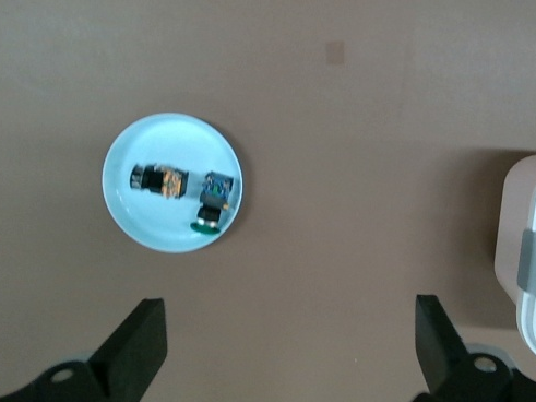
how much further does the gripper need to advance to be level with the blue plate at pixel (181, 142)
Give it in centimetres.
Close to 40cm.

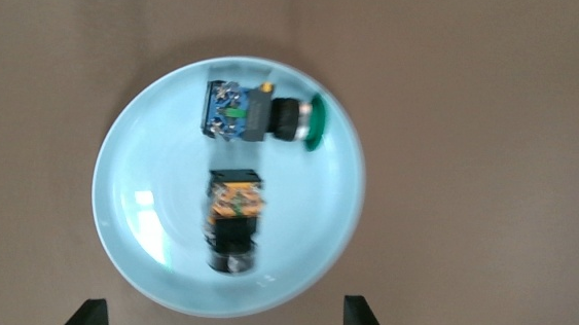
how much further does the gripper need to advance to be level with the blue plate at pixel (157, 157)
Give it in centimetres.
Close to 11cm.

